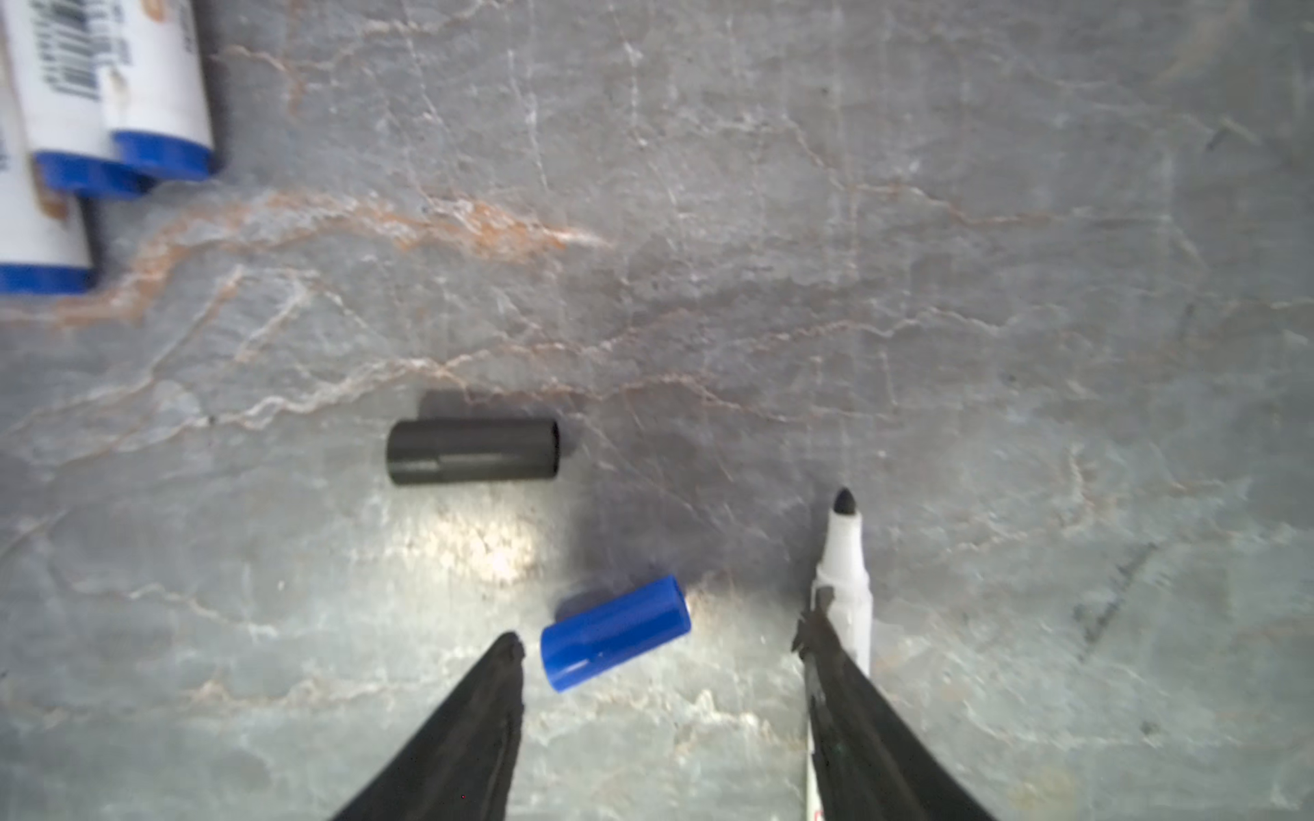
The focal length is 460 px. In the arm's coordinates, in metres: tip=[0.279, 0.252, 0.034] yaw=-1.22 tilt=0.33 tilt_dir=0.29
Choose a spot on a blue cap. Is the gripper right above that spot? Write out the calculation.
Blue cap: at (614, 633)
Going straight down, the gripper lands at: (659, 620)
Offset right in the image ≈ -0.011 m
Offset up in the image ≈ -0.003 m
Image right, in the arm's axes = (cos(yaw), sin(yaw)) = (cos(-1.22), sin(-1.22)) = (0.344, -0.939)
Image up, in the arm's axes = (-sin(yaw), cos(yaw)) = (0.939, 0.344)
Move = offset right × image right + offset up × image up = -0.011 × (0.344, -0.939) + (-0.003) × (0.939, 0.344) = (-0.007, 0.009) m
Target = tip + move = (0.279, 0.252) + (-0.007, 0.009) = (0.272, 0.261) m
Length of the move = √((-0.007)² + 0.009²) = 0.011 m
Lined up (within 0.02 m)? 0.011 < 0.02, so yes
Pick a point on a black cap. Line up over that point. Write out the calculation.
Black cap: at (473, 452)
Going straight down, the gripper lands at: (659, 620)
Offset right in the image ≈ -0.039 m
Offset up in the image ≈ 0.039 m
Image right, in the arm's axes = (cos(yaw), sin(yaw)) = (cos(-1.22), sin(-1.22)) = (0.344, -0.939)
Image up, in the arm's axes = (-sin(yaw), cos(yaw)) = (0.939, 0.344)
Move = offset right × image right + offset up × image up = -0.039 × (0.344, -0.939) + 0.039 × (0.939, 0.344) = (0.023, 0.050) m
Target = tip + move = (0.279, 0.252) + (0.023, 0.050) = (0.302, 0.302) m
Length of the move = √(0.023² + 0.050²) = 0.055 m
Lined up already (within 0.02 m)? 0.055 ≥ 0.02, so no
